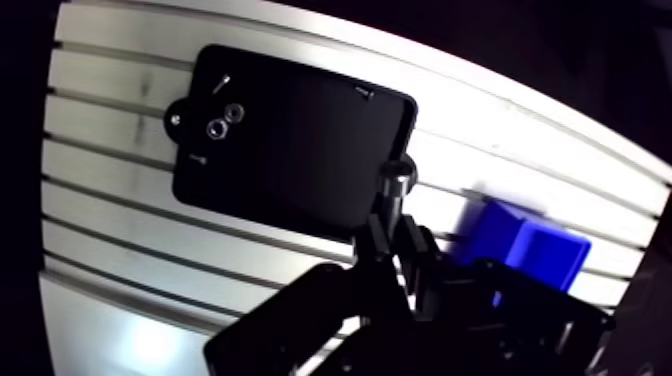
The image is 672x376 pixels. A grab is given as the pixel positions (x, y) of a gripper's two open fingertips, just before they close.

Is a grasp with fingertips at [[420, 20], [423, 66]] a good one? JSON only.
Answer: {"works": false, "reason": "misses"}

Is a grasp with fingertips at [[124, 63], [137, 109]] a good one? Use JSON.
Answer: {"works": false, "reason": "misses"}

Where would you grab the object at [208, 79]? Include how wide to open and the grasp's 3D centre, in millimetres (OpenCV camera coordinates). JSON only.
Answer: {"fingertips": [[267, 38], [275, 78]], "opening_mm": 37, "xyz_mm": [-44, -116, 318]}

